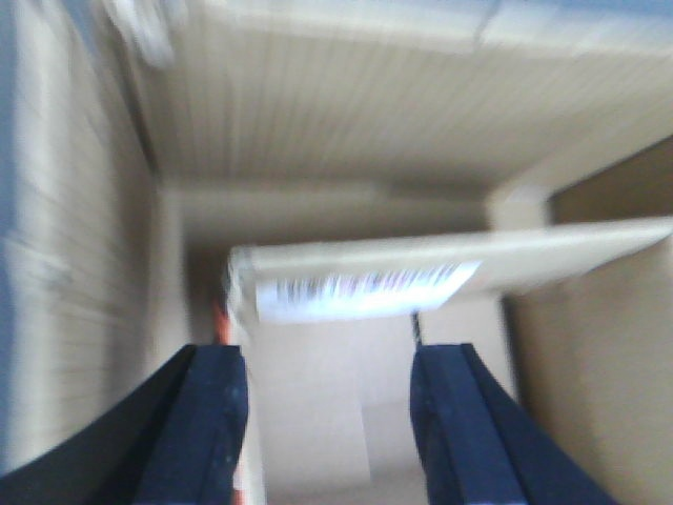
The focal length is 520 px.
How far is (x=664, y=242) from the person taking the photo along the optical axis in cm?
25.7

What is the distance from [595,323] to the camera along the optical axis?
1.006ft

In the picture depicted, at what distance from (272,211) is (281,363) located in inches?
3.73

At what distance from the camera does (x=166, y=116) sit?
22.7 cm

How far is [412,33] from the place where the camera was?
0.186 meters

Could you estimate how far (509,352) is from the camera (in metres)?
0.360

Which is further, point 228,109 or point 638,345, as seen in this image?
point 638,345

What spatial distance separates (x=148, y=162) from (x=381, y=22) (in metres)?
0.148

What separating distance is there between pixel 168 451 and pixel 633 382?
0.978 feet

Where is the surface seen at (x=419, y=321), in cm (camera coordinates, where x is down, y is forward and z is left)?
(6.1, 34.6, -6.3)

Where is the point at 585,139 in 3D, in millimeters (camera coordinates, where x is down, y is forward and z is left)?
(-52, 301, -150)

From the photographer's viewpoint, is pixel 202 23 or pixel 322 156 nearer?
pixel 202 23

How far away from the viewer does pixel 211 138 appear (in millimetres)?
252

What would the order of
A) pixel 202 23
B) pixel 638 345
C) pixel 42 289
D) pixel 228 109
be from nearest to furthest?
pixel 42 289, pixel 202 23, pixel 228 109, pixel 638 345

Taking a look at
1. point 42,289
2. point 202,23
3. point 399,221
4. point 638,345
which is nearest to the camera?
point 42,289

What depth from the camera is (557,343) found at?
33.3 cm

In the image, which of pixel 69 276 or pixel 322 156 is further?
pixel 322 156

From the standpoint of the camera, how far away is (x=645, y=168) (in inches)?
12.51

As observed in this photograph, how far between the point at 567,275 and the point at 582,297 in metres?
0.025

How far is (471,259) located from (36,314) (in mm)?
152

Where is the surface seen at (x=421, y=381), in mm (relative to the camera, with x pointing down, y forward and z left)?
(26, 90, -17)

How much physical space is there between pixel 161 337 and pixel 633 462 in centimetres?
27.4

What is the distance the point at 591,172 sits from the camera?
1.147 feet
